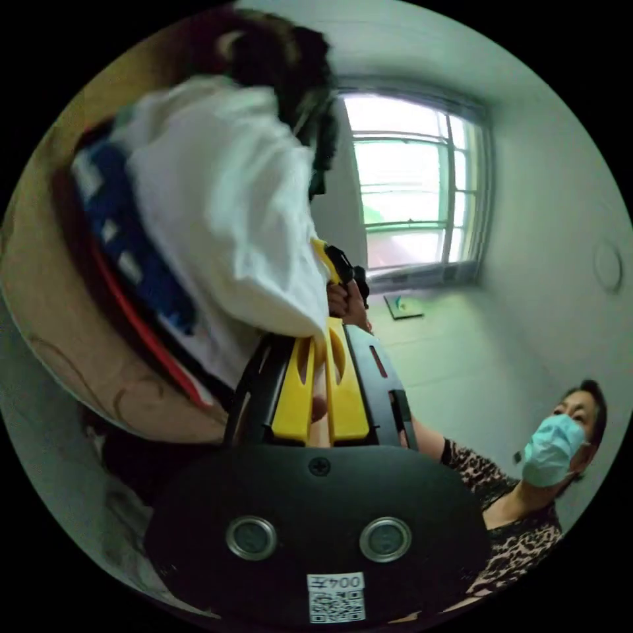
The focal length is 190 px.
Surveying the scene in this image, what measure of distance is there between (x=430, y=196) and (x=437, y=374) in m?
3.136

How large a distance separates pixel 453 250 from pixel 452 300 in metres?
1.095

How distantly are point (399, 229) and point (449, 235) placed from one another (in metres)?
1.085

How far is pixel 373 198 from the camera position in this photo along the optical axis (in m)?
2.690

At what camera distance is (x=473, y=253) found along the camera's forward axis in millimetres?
2965

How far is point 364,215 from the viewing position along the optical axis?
112.71 inches

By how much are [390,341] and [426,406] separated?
120.2 cm

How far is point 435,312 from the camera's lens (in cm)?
316.5

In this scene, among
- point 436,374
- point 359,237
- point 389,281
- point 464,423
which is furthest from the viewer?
point 389,281

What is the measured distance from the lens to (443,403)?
2003 millimetres

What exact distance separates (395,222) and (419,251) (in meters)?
0.848

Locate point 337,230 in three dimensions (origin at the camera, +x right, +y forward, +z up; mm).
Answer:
(310, 2864, 1509)

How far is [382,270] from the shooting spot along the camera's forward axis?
11.716 feet

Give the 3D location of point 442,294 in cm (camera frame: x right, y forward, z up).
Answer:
(262.2, 344.3, 58.1)

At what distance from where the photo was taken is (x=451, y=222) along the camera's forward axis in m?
2.783

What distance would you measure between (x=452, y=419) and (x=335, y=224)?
130.08 inches

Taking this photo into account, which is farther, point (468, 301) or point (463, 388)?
point (468, 301)

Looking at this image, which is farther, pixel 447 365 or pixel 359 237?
pixel 359 237

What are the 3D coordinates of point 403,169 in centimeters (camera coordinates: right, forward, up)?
(144.7, 233.9, 260.2)

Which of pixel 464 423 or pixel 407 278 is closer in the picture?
pixel 464 423

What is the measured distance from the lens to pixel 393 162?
2.264 metres

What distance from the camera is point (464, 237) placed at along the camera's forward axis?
2956 mm

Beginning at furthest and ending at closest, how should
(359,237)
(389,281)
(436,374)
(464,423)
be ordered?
(389,281), (359,237), (436,374), (464,423)
